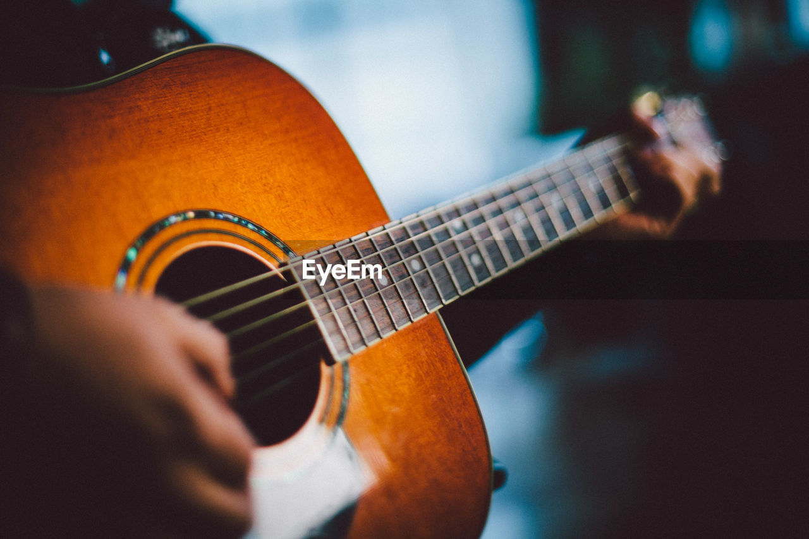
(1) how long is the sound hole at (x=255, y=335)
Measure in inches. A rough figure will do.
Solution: Around 4 in, longest side.
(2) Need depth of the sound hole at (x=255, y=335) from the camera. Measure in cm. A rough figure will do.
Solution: It's about 25 cm away.
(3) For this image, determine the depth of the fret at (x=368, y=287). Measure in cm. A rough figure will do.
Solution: Depth: 26 cm.
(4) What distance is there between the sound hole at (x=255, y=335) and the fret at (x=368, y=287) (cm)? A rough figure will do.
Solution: My estimate is 7 cm.
